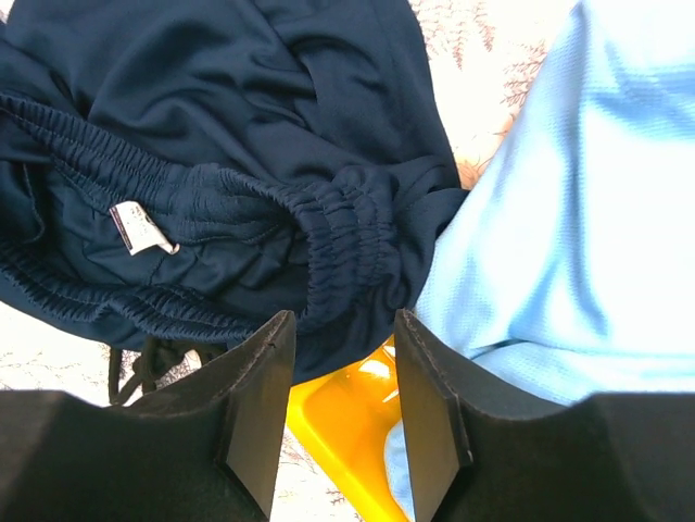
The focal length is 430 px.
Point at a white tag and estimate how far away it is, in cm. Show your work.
Position in the image: (136, 226)
Opposite edges: (126, 247), (152, 221)
Apparent span = √((152 − 126)² + (247 − 221)²) = 37 px
Physical span ≈ 2.2 cm
Distance = focal length × physical span / apparent span = 430 × 2.2 / 37 = 25.6 cm
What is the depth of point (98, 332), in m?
0.26
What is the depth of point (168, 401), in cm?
7.1
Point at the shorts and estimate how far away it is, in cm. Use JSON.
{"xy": [250, 131], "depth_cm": 25.0}
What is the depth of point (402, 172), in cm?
21.7
